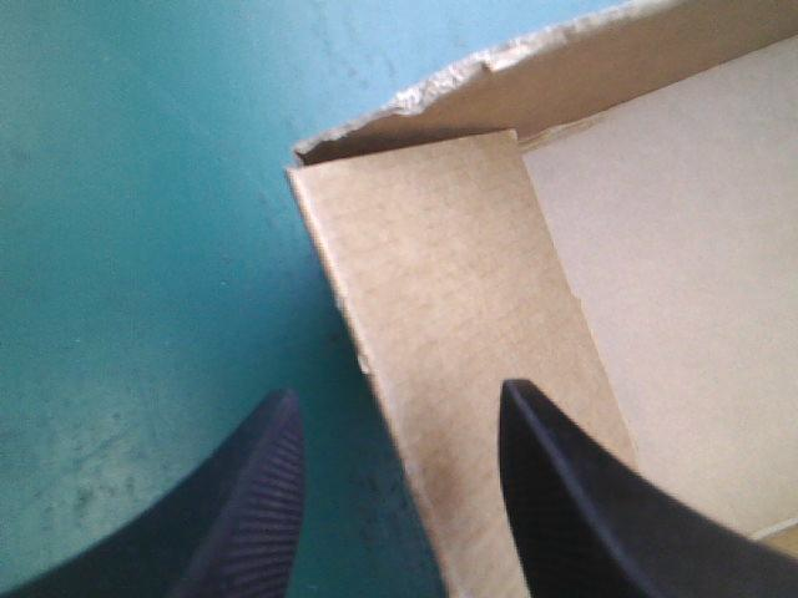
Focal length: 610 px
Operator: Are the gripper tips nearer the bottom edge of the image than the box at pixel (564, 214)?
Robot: Yes.
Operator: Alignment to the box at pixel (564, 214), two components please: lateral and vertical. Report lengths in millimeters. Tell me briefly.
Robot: Jog 69mm to the right and 3mm up.
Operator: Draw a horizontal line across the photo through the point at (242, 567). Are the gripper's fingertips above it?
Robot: Yes.
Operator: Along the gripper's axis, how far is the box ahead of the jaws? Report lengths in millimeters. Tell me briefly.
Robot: About 142mm along the axis.
